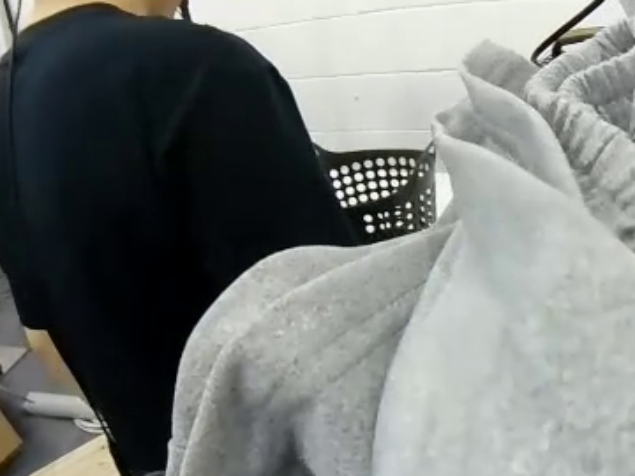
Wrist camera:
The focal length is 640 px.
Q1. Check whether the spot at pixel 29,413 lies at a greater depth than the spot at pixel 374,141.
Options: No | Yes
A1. Yes

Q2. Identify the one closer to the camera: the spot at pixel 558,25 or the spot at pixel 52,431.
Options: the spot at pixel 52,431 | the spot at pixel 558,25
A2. the spot at pixel 558,25

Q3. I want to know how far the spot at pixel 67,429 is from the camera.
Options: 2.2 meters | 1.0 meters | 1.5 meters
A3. 2.2 meters

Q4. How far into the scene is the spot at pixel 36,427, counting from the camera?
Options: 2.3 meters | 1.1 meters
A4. 2.3 meters

